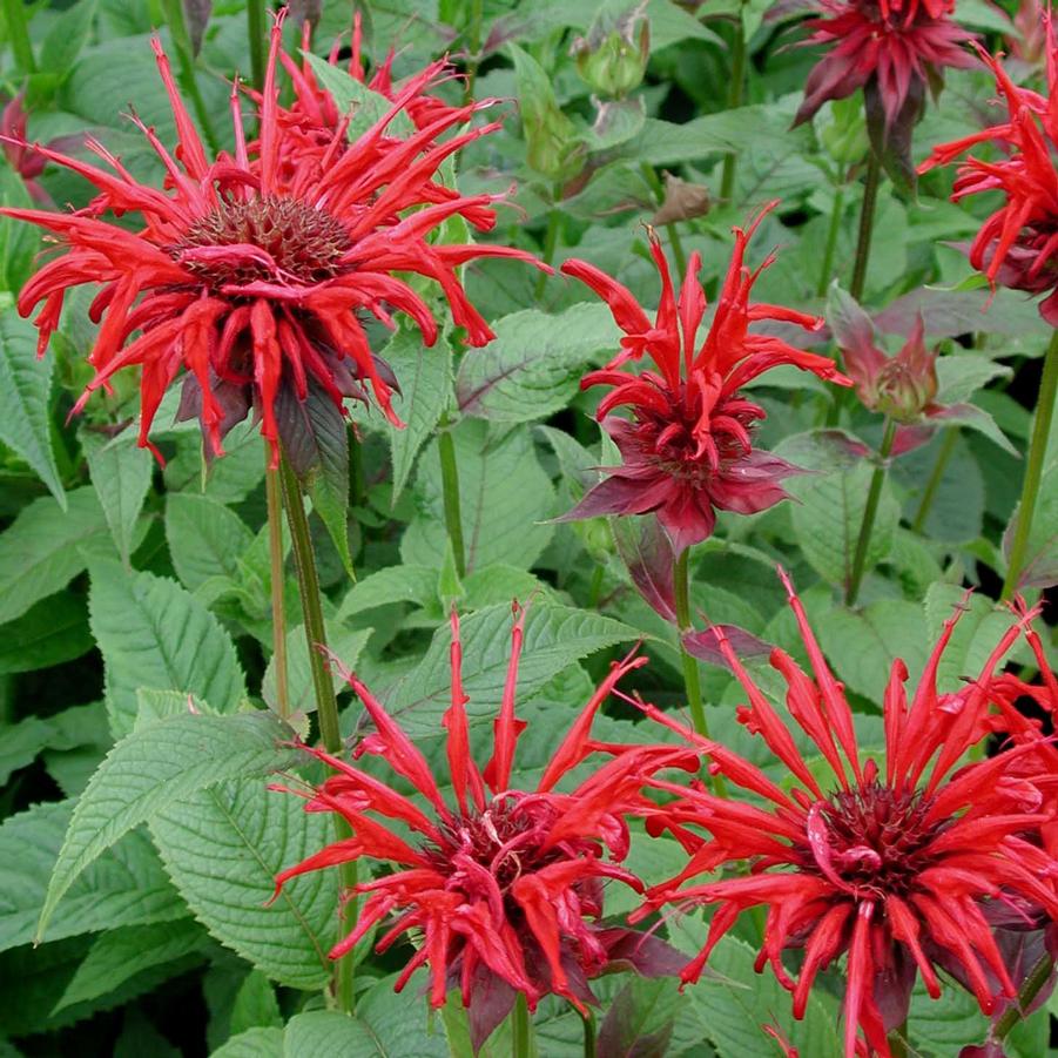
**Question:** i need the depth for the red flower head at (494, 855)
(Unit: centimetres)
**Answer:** 28

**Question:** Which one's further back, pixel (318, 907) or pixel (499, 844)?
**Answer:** pixel (318, 907)

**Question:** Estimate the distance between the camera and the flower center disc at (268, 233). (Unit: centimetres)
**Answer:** 30

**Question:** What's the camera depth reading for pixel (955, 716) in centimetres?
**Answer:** 30

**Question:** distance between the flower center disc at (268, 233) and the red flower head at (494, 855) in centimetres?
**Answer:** 9

